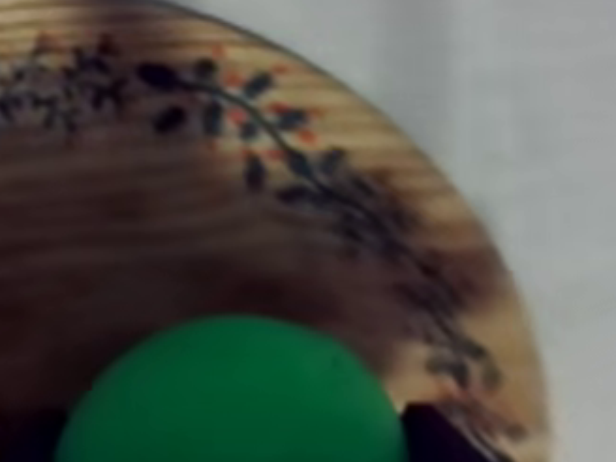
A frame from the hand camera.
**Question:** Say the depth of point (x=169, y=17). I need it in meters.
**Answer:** Its depth is about 0.149 meters.

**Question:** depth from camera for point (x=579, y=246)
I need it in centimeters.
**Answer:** Point (x=579, y=246) sits about 20.5 centimeters away.

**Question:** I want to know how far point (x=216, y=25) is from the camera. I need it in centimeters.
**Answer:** Looks like 15.2 centimeters.

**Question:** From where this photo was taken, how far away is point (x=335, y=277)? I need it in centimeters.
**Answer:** The camera is 17.5 centimeters from point (x=335, y=277).

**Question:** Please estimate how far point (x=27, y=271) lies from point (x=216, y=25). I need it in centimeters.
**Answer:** approx 6.9 centimeters

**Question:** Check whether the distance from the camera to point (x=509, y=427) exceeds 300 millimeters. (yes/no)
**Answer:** no

